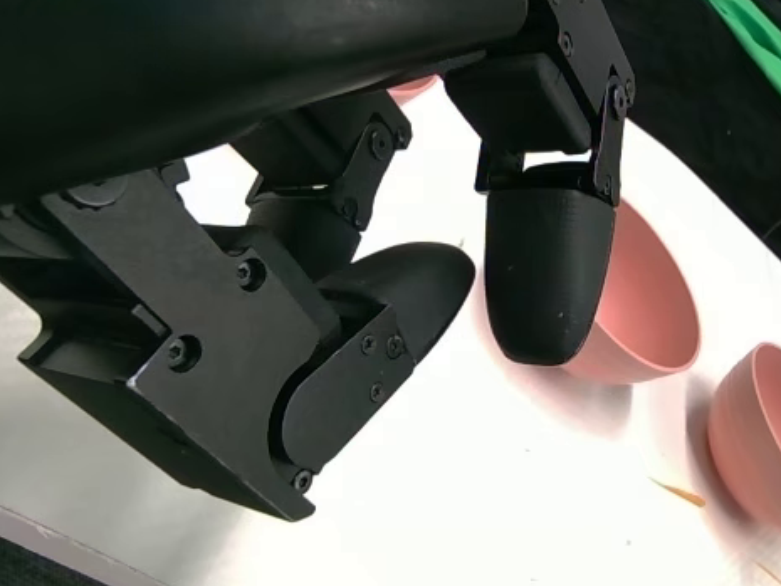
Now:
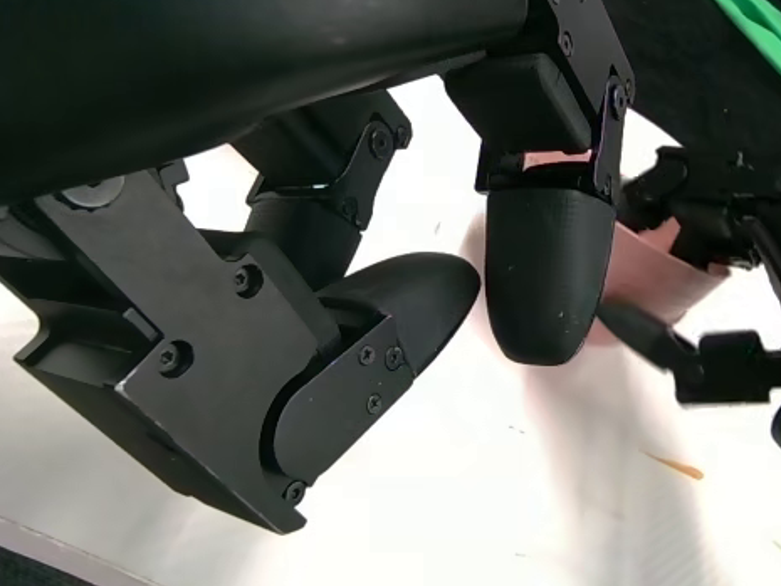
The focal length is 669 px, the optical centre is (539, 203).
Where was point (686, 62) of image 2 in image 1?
[693, 82]
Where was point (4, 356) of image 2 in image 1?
hidden
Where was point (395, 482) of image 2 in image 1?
[416, 503]
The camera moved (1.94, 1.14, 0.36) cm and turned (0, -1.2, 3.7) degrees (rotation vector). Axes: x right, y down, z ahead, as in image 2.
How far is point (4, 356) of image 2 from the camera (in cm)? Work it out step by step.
Match in image 1: hidden, so can't triangulate
Depth ≈ 18.6 cm
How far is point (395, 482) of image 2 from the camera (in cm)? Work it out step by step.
Match in image 1: (416, 503)
Lens distortion: small
With the camera's turn undone = (416, 503) rotated by (0, 1.2, -3.7) degrees = (450, 509)
Shift in x = 450 − 395 = 55 px
Pixels from centre = 450 − 539 = -89 px
Depth = (focal length × move right − pixels from centre × move ahead) ÷ shift = (669 × 1.94 − (-89) × 0.36) ÷ 55 = (1297.86 − (-32.04)) ÷ 55 = 1329.9 ÷ 55 = 24.2 cm
